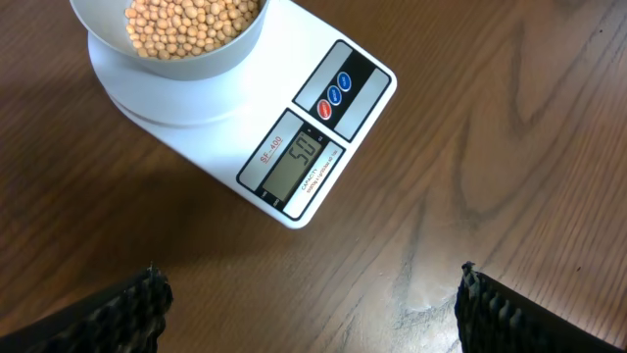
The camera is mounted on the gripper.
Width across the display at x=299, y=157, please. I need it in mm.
19 mm
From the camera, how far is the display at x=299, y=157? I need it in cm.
23.7 cm
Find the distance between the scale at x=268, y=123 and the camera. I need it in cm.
23.6 cm
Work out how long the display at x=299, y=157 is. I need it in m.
0.051 m
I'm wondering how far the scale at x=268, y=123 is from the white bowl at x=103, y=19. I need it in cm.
11.7 cm
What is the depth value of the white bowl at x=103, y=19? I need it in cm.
18.9 cm
